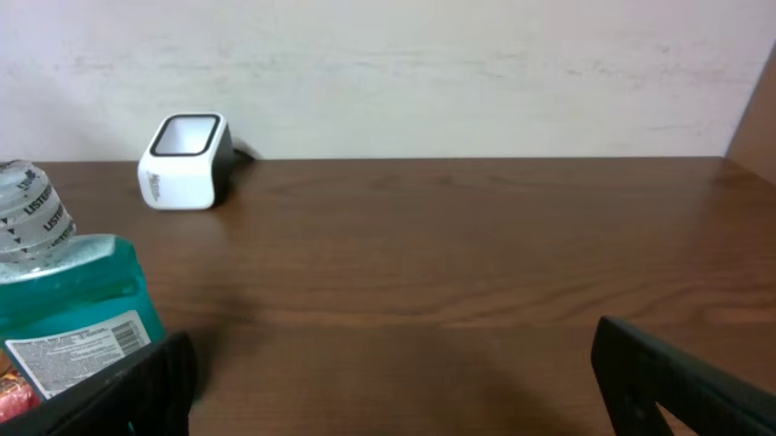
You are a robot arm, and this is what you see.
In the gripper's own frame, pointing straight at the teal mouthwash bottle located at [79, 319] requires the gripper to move down.
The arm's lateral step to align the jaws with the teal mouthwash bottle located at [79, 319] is 14.7 cm left.
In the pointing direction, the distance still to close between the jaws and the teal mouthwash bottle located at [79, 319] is 7.7 cm.
